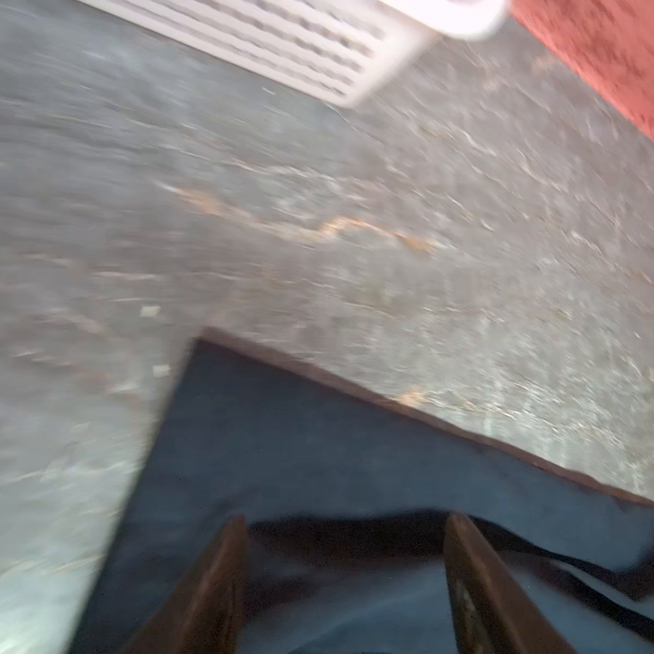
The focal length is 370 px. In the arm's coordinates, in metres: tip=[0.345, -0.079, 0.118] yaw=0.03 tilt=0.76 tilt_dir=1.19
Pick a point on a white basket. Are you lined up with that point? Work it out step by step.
White basket: at (329, 48)
Where the gripper would land if lowered vertically: (267, 473)
Error right in the picture ≈ 0.014 m
Error up in the picture ≈ 0.205 m
Picture right, in the arm's axes = (cos(yaw), sin(yaw)) = (cos(0.03), sin(0.03)) = (1.000, 0.030)
Picture up, in the arm's axes = (-sin(yaw), cos(yaw)) = (-0.030, 1.000)
Move = error right × picture right + error up × picture up = 0.014 × (1.000, 0.030) + 0.205 × (-0.030, 1.000) = (0.008, 0.205) m
New position = tip + move = (0.345, -0.079) + (0.008, 0.205) = (0.353, 0.126) m
Length of the move = √(0.008² + 0.205²) = 0.205 m
Lined up (within 0.02 m)? 0.205 ≥ 0.02, so no
